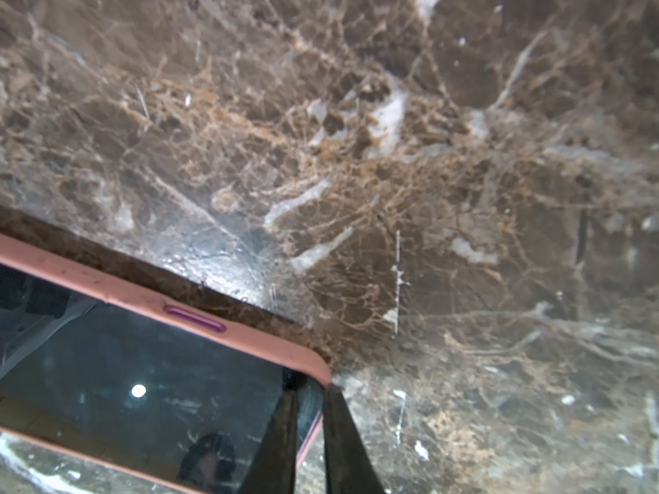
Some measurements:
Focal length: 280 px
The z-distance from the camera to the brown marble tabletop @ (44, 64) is 7.3 cm.
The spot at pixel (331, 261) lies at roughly 9.1 cm from the camera.
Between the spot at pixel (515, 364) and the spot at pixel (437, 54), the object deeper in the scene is the spot at pixel (515, 364).
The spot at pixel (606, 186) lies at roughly 8.5 cm from the camera.
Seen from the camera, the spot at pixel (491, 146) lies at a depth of 8.1 cm.
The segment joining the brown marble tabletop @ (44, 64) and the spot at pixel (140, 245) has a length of 5.4 cm.
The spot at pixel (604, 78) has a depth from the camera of 7.7 cm.
